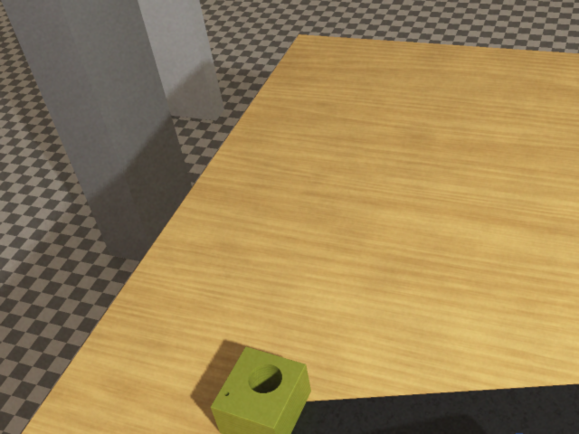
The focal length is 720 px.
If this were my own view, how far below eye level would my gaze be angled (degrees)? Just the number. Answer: 42
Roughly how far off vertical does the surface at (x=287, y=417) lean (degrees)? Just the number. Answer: 0
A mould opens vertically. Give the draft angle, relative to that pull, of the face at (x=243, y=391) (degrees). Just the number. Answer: 90
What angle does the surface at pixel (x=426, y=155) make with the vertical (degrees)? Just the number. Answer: 90
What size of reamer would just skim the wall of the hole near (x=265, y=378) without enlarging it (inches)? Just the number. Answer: 1.2
